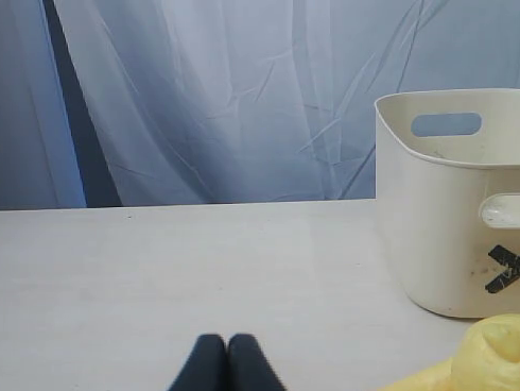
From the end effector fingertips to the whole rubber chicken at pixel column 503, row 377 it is 253mm.
